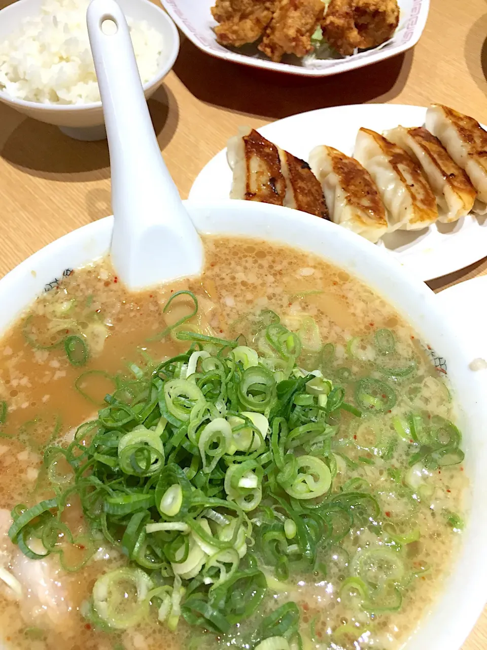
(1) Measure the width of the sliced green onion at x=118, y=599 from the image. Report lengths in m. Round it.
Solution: Maybe 0.02 metres.
